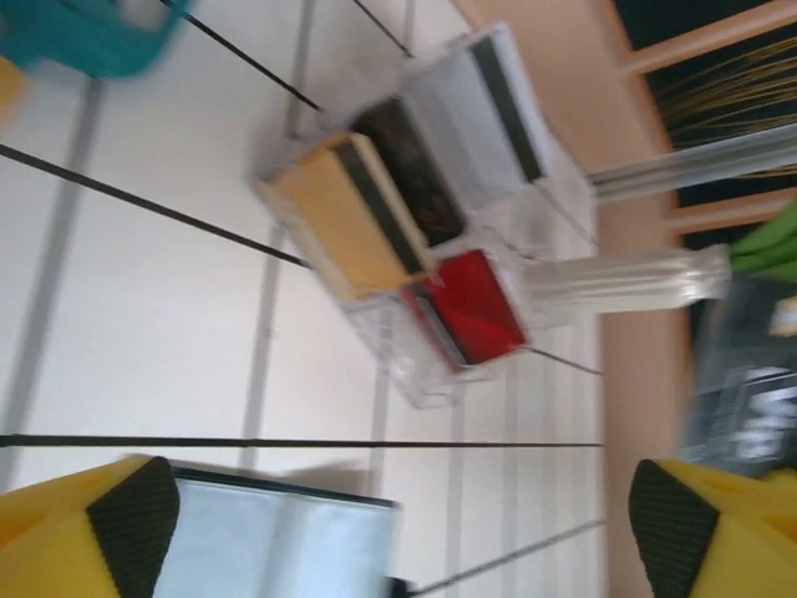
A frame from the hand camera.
If someone said the camera shows the pale card located at 480,105 on the gripper's left, would you agree or disagree?
(1) agree (2) disagree
2
Scanning this photo from top to bottom, which of the dark card located at 405,168 or the red card located at 480,305 do you reach last?
(1) the dark card (2) the red card
2
If the image were flipped only top to bottom, which side of the red card located at 480,305 would the tan card located at 343,212 be on, left or right?
(1) right (2) left
2
